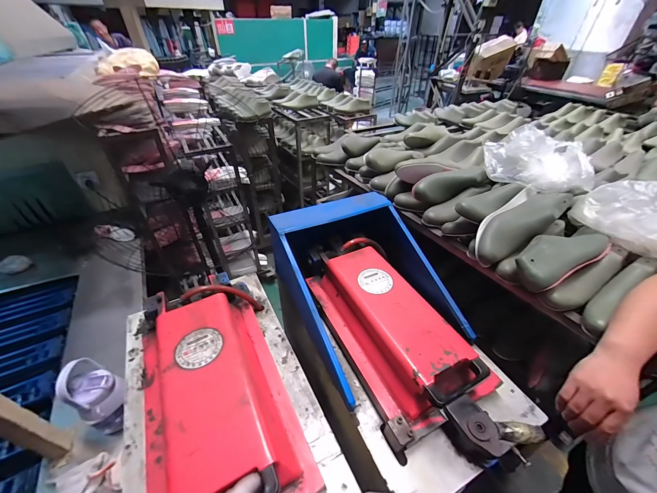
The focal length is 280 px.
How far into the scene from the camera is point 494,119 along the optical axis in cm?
161.3

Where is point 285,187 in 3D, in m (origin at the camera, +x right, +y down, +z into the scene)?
(-0.377, -0.519, 2.449)

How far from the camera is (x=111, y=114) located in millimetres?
1250

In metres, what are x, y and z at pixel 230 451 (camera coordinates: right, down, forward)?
(-0.166, 0.345, 0.468)

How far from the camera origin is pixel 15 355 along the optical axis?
36.40 inches

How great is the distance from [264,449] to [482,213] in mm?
744

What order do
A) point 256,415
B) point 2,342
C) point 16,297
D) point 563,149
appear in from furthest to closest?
point 16,297, point 2,342, point 563,149, point 256,415

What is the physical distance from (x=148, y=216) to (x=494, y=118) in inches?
80.44

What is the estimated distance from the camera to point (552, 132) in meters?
1.630

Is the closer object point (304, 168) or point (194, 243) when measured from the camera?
point (194, 243)

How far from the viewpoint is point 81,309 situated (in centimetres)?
105.1

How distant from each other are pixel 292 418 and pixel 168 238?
135.4cm

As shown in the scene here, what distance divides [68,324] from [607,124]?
9.573ft

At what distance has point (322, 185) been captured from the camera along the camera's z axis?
7.639 ft

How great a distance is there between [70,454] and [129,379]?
9.60 inches

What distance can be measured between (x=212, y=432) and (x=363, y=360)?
13.96 inches

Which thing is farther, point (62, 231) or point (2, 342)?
point (62, 231)

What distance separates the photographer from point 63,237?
4.828 feet

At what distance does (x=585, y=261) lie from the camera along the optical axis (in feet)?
2.111

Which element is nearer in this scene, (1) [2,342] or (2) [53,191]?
(1) [2,342]

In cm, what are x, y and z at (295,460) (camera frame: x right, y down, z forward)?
(-6.2, 39.6, 51.3)

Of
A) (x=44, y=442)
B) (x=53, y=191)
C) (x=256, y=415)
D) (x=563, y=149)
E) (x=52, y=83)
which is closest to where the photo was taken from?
(x=256, y=415)

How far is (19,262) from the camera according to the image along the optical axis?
1.179 meters
